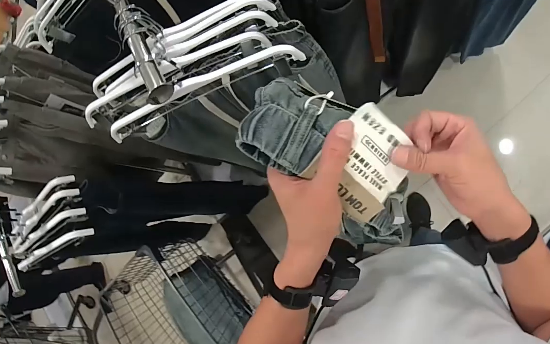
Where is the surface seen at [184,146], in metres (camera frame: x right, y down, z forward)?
(-0.210, -0.058, 0.711)

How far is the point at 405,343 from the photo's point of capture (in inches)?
9.54

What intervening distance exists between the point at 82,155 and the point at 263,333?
870 mm

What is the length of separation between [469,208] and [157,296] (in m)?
1.214

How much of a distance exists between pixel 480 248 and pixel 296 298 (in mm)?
216

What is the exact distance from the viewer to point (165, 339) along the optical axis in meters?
1.038

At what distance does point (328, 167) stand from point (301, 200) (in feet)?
0.124

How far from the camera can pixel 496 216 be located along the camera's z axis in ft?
0.793

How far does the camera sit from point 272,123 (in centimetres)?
26.0

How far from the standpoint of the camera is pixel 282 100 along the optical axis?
27.2cm

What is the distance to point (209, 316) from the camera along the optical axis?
0.824m

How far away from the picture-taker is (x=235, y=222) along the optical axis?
64.07 inches

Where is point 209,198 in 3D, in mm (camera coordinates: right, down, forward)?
(-327, 127, 1544)

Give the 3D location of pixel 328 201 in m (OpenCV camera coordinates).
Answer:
(0.047, 0.026, 0.272)

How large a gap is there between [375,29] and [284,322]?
2.300 ft

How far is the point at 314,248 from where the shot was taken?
0.287m

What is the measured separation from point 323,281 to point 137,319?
0.954 m

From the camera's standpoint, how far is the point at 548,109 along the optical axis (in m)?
1.165
